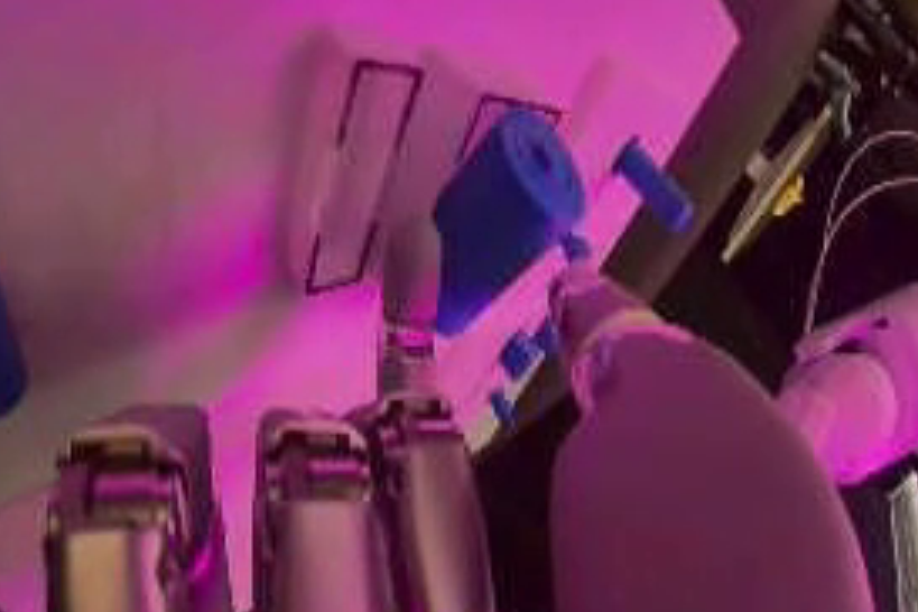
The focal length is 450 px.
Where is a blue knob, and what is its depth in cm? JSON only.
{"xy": [657, 189], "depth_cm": 20.6}
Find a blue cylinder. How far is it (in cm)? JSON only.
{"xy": [522, 183], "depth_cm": 10.5}
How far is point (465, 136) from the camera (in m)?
0.115
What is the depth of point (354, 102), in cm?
9.0
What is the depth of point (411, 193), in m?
0.120
